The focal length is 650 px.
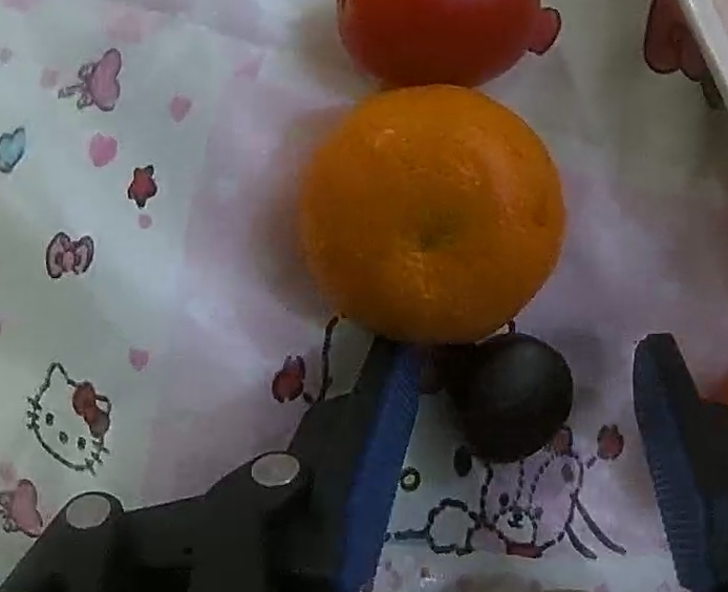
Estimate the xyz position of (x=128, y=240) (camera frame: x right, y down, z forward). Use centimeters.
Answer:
(-4.3, -0.8, 11.2)

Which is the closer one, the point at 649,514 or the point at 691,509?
the point at 691,509

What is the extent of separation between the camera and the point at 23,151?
106 mm

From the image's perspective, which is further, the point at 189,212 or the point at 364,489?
the point at 189,212

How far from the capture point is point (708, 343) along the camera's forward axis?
12.6cm

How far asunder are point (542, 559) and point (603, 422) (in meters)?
0.033

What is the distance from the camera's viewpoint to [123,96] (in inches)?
4.33

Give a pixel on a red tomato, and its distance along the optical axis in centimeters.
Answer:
(429, 1), 9.8 centimeters

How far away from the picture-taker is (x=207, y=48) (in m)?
0.111

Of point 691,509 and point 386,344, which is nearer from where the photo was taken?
point 691,509

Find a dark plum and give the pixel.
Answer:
(515,396)

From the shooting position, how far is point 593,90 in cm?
12.1

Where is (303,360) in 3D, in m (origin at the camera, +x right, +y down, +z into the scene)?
(-0.011, 0.012, 0.118)

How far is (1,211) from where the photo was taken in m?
0.106

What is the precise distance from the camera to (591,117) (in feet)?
0.398

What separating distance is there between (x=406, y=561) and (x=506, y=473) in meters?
0.027

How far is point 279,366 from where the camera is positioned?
0.384 feet

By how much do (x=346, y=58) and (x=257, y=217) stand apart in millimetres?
34

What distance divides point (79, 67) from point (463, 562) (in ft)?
0.393
